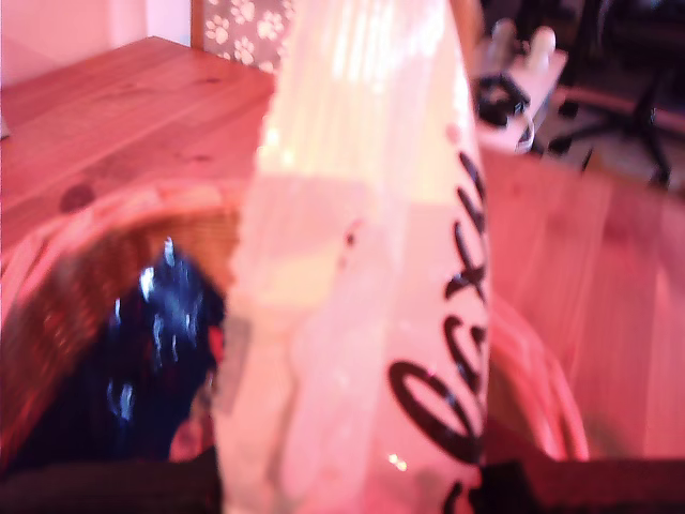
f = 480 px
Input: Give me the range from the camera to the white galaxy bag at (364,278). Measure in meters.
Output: Roughly 0.069 meters.
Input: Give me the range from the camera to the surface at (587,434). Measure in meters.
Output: Roughly 0.278 meters.
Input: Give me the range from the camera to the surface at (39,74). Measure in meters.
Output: Roughly 0.530 meters.
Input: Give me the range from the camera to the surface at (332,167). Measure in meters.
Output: Roughly 0.072 meters.
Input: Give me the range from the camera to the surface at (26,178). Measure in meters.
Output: Roughly 0.395 meters.
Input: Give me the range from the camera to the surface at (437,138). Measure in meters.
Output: Roughly 0.074 meters.
